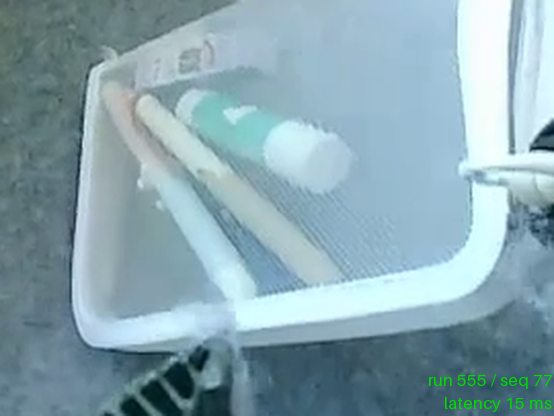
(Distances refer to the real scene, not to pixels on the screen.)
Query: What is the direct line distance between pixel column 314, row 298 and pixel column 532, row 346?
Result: ~3.7 inches
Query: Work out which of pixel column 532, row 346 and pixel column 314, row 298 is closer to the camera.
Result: pixel column 314, row 298
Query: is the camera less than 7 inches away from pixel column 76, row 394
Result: nope
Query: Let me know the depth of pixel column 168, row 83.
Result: ~15.2 inches
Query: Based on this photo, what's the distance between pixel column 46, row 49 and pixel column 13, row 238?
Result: ~3.7 inches
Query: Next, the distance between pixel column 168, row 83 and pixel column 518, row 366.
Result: ~7.0 inches
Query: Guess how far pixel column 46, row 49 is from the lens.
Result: ~17.2 inches
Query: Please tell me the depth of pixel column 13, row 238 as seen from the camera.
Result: ~16.0 inches
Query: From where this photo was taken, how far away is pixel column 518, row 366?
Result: ~12.9 inches
